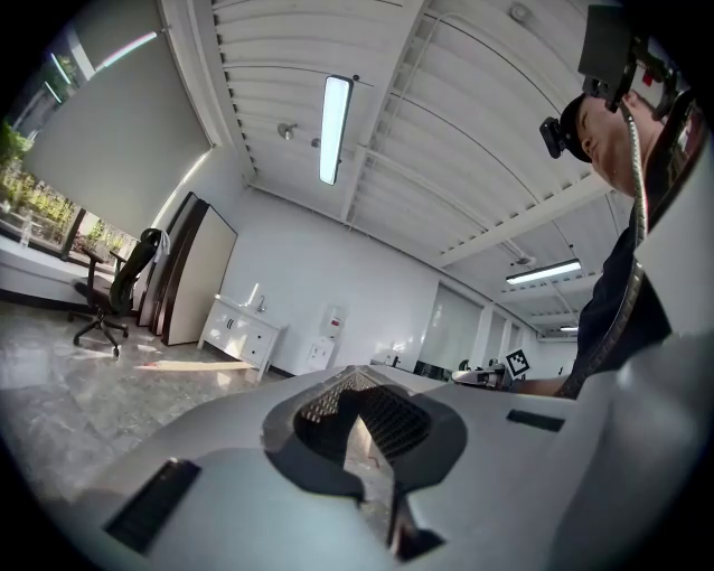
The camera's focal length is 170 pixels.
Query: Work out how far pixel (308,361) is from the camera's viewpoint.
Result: 207.8cm
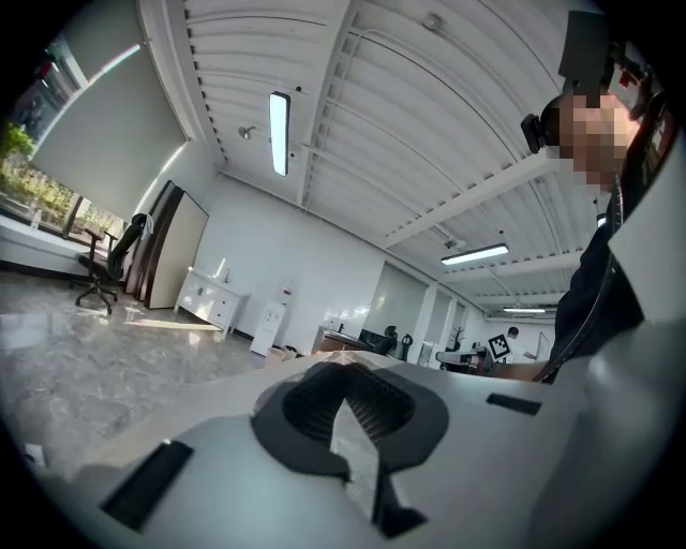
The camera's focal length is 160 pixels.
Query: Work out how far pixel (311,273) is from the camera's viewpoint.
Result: 313.1cm
